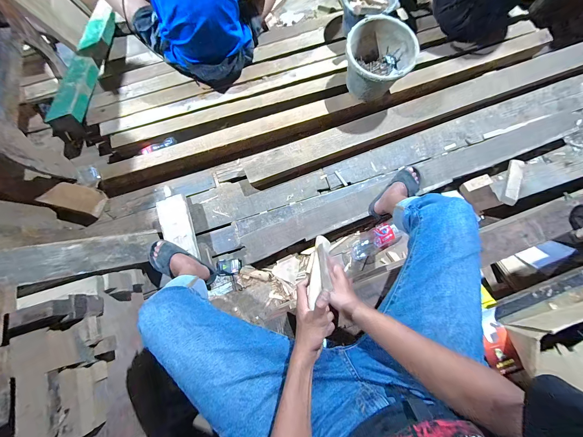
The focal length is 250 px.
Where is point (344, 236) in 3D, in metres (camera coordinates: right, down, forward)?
(0.230, 0.077, 1.090)

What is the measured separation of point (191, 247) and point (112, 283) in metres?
0.36

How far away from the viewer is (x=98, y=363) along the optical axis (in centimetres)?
56.0

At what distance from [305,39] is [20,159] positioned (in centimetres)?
122.3

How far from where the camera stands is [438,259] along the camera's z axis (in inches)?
20.18

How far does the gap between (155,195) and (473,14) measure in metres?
1.63

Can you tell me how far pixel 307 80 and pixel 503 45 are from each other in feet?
3.34

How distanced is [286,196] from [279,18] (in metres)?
0.98

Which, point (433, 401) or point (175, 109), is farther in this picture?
point (175, 109)

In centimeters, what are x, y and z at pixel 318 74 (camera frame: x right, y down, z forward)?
(12.8, -67.1, 117.3)

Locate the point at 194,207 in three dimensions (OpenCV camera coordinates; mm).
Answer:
(-432, -48, 1122)

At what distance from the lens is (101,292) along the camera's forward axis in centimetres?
62.7

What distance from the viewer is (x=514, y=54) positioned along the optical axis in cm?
130.4

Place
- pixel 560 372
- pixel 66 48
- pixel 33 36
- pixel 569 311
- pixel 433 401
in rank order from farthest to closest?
pixel 66 48 → pixel 33 36 → pixel 569 311 → pixel 560 372 → pixel 433 401

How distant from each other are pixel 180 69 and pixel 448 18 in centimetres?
119.5

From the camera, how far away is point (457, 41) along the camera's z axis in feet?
3.95

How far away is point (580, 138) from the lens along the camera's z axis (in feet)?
4.15

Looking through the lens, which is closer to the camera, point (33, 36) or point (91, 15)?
point (33, 36)

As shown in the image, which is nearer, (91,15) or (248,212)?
(248,212)

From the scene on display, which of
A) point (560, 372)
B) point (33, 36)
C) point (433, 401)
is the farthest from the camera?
point (33, 36)

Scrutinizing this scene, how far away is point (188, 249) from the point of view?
0.98 metres

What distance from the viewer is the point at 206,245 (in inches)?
42.50

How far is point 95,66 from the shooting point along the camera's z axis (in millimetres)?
1122
